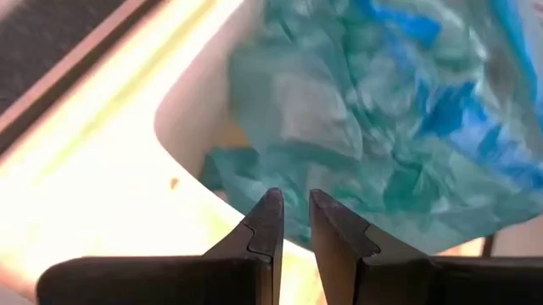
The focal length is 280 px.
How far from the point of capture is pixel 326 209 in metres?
0.085

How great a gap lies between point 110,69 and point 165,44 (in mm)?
102

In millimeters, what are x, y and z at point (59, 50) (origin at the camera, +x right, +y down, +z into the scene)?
(-517, -254, 658)

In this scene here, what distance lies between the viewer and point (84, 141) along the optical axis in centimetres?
41.6

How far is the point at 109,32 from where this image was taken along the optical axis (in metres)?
0.468

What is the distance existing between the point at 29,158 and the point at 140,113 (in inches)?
6.46

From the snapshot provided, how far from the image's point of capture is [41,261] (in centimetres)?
35.8

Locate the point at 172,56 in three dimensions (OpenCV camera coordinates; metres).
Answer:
(-0.179, -0.176, 0.486)

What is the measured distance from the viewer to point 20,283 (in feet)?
1.139

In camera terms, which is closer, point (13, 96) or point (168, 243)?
point (168, 243)

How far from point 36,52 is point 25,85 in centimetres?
9.1

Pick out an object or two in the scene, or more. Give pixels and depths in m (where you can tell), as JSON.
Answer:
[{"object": "crinkly teal-green plastic bag", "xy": [356, 126]}, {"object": "pale wooden table", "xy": [76, 195], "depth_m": 0.390}, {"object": "dark mat", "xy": [51, 34], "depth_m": 0.668}, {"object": "white bin", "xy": [183, 126]}]

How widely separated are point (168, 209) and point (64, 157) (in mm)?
174

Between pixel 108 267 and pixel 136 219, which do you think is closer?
pixel 108 267

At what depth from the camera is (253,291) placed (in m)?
0.037

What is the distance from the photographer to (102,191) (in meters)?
0.398

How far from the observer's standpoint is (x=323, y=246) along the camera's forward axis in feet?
0.281

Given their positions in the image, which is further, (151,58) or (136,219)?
(151,58)
